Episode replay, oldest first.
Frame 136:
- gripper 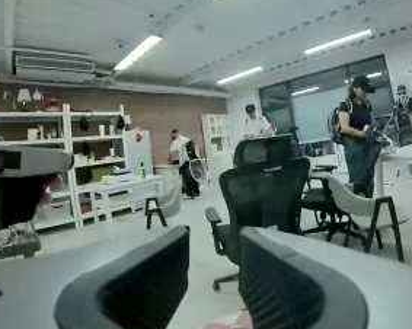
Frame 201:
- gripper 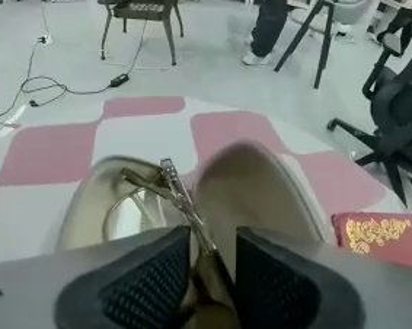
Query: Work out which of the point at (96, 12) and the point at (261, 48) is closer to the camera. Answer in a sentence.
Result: In this photo, of the point at (96, 12) and the point at (261, 48), the one closer to the camera is the point at (261, 48).
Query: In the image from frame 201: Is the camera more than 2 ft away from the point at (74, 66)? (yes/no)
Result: yes
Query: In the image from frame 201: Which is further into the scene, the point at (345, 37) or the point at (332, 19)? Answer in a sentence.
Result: Comparing the point at (345, 37) with the point at (332, 19), the object at greater depth is the point at (345, 37).
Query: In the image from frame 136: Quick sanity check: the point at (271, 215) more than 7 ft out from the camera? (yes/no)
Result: no
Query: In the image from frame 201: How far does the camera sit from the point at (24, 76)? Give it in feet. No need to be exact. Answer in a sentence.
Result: Along the camera's viewing axis, the point at (24, 76) is 4 ft out.
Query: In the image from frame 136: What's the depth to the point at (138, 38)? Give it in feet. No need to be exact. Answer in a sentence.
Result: The distance from the camera to the point at (138, 38) is 10 ft.
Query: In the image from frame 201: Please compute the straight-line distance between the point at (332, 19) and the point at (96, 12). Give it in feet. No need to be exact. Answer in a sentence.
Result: The point at (332, 19) and the point at (96, 12) are 8 ft apart.
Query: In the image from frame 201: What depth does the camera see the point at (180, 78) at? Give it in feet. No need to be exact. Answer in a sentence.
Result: The distance from the camera to the point at (180, 78) is 4 ft.
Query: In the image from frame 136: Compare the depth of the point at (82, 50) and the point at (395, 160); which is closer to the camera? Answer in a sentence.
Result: Between the point at (82, 50) and the point at (395, 160), the one closer to the camera is the point at (395, 160).
